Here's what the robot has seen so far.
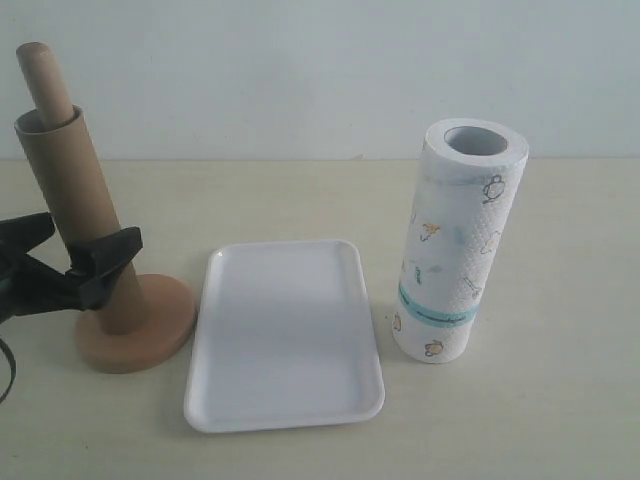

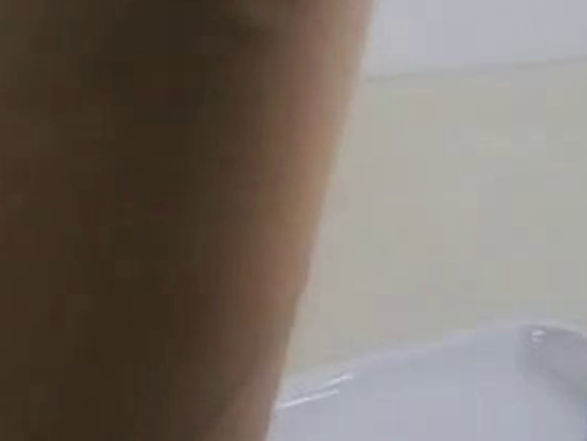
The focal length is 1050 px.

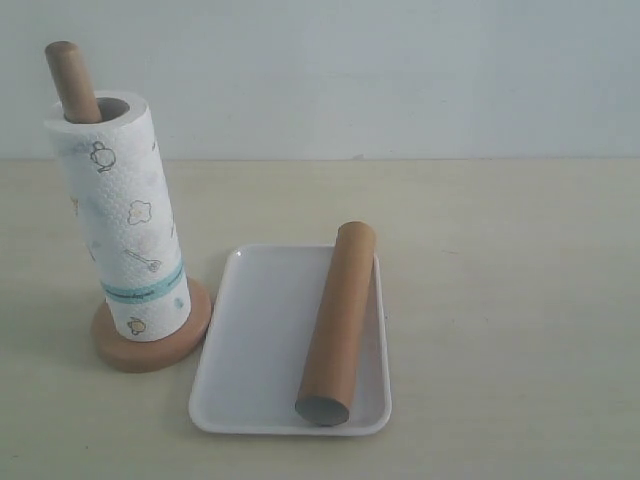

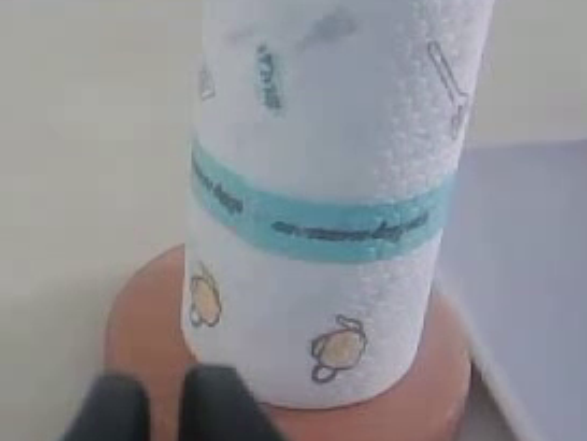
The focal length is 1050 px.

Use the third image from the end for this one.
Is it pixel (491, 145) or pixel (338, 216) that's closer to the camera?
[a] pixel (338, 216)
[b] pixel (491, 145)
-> [a]
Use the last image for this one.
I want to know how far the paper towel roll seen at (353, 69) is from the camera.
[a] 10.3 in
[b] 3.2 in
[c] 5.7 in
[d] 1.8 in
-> [a]
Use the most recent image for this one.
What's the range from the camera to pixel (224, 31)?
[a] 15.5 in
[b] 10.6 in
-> [b]
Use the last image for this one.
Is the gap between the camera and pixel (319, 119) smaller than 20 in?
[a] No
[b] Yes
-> [b]
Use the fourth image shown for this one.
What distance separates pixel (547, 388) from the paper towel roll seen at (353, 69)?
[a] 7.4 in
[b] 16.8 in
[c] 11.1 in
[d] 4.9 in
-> [a]
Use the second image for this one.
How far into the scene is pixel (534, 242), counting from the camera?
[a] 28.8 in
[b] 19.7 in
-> [b]
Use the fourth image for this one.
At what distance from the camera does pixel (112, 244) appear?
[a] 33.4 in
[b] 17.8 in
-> [b]
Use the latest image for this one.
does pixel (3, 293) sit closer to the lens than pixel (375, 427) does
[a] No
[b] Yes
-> [a]
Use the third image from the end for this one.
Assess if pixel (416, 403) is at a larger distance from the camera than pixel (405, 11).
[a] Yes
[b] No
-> [b]
